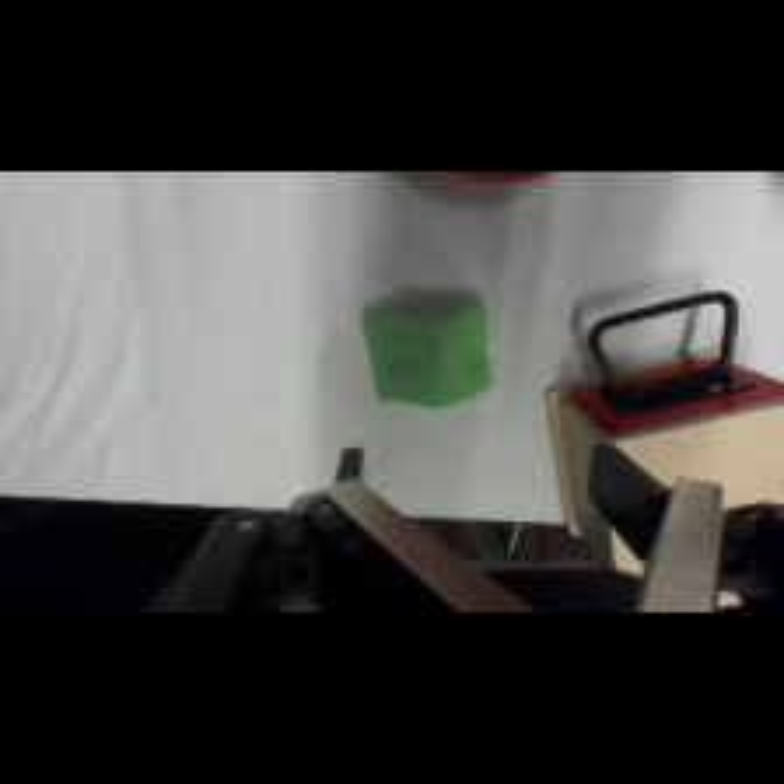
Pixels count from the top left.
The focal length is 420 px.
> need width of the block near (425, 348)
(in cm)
9 centimetres
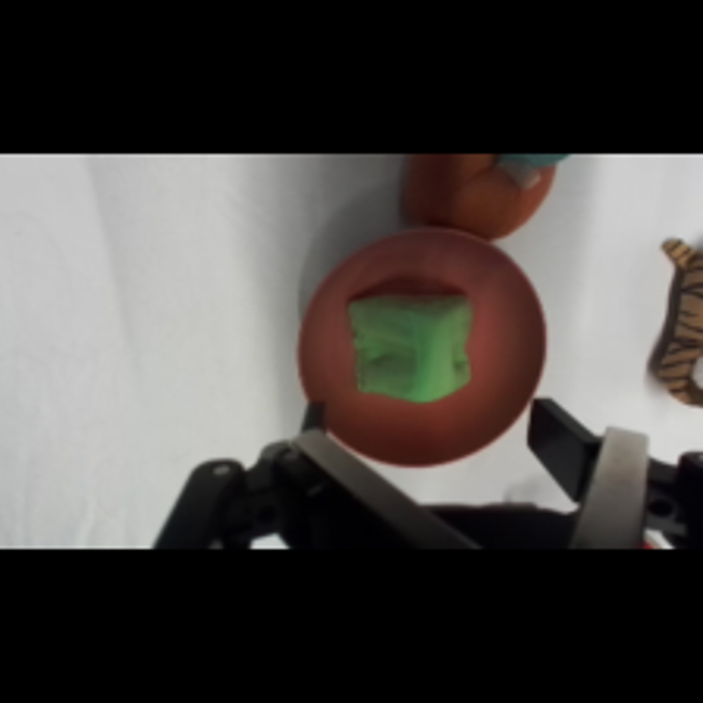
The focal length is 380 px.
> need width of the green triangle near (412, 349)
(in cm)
8 centimetres
